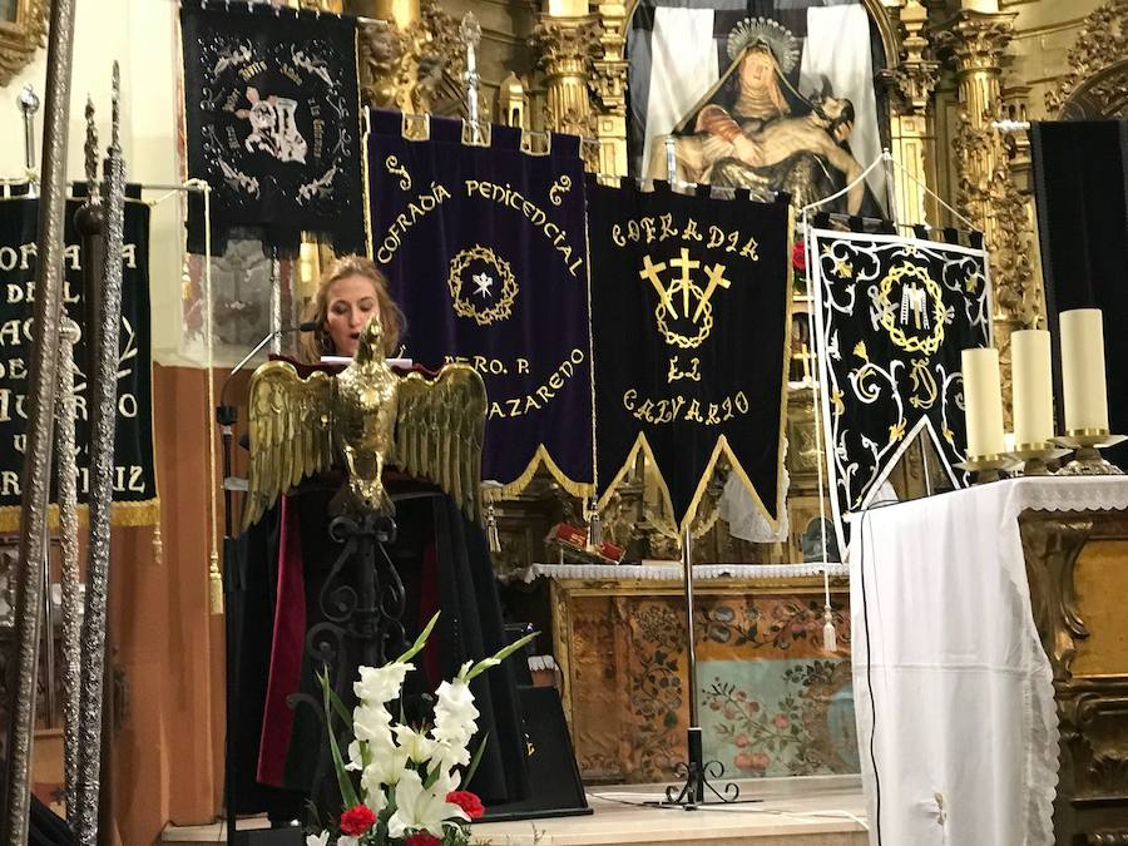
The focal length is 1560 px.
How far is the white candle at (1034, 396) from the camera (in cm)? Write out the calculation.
Edge pixels: (1030, 329), (1034, 449)
Real span across the view: about 27.4 cm
Span in the image = sqrt((1034 - 1030)^2 + (449 - 329)^2) = 120 px
Distance from the camera = focal length * real span / span in the image = 1560 * 27.4 / 120 = 356.2 cm
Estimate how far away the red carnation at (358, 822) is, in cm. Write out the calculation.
Edge pixels: (339, 821), (377, 821)
Real span across the view: about 4.9 cm
Span in the image = 377 - 339 = 38 px
Distance from the camera = focal length * real span / span in the image = 1560 * 4.9 / 38 = 201.2 cm
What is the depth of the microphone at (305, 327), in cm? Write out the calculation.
Edge pixels: (311, 320), (219, 425)
Real span across the view: about 35.5 cm
Span in the image = sqrt((311 - 219)^2 + (425 - 320)^2) = 140 px
Distance from the camera = focal length * real span / span in the image = 1560 * 35.5 / 140 = 395.6 cm
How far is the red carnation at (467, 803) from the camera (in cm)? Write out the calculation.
Edge pixels: (450, 792), (481, 817)
Real span across the view: about 5.6 cm
Span in the image = sqrt((481 - 450)^2 + (817 - 792)^2) = 40 px
Distance from the camera = focal length * real span / span in the image = 1560 * 5.6 / 40 = 218.4 cm
